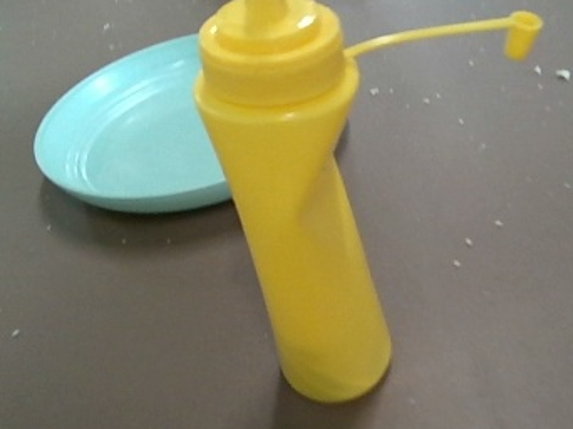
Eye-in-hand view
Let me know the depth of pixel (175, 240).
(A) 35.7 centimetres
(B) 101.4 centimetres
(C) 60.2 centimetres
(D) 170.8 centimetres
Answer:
A
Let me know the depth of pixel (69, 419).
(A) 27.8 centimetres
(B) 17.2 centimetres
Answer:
A
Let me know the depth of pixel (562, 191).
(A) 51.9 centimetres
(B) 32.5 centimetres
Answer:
B
